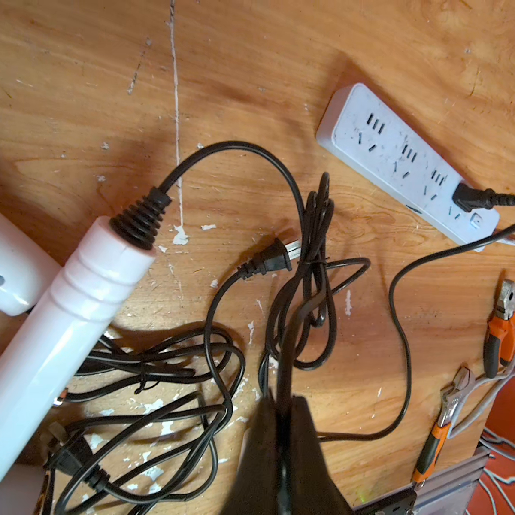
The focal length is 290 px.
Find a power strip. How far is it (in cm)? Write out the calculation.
Pixel: (361, 131)
Edge pixels: (386, 192), (429, 146)
Size in pixels = sqrt((429 - 386)^2 + (192 - 146)^2) = 63 px
Actual size: about 5.0 cm
Depth = focal length * actual size / size in pixels = 290 * 5.0 / 63 = 23.0 cm
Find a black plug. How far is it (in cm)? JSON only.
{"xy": [470, 197], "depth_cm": 26.0}
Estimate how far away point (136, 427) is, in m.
0.190
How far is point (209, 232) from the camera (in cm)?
21.2
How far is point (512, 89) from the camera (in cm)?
30.1
